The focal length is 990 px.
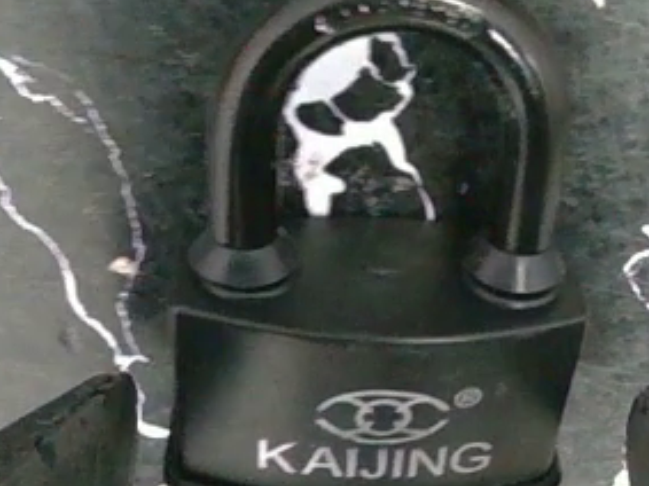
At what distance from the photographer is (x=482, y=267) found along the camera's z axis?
0.399 ft

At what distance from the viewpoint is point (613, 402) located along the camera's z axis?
0.530 feet

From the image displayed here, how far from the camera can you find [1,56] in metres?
0.12

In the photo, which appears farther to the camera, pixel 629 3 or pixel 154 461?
pixel 154 461

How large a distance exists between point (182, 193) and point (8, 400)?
0.05 m

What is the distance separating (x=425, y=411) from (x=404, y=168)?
32 mm

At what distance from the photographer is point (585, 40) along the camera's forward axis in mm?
118

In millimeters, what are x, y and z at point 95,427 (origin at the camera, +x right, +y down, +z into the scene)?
(-29, 24, 130)

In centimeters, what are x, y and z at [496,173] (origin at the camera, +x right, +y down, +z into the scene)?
(2.3, -0.9, 13.1)

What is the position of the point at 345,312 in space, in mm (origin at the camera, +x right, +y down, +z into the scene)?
(3, 8, 119)

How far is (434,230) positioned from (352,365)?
24 millimetres

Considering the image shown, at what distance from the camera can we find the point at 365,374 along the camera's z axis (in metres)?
0.12

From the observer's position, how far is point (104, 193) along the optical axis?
5.33 inches

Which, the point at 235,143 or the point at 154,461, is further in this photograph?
the point at 154,461

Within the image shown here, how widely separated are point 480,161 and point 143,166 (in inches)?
1.74

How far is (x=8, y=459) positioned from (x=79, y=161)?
0.04m

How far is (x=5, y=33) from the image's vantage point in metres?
0.12

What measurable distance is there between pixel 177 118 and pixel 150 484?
3.11 inches

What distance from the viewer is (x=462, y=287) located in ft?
0.40

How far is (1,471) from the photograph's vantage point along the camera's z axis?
10.4cm
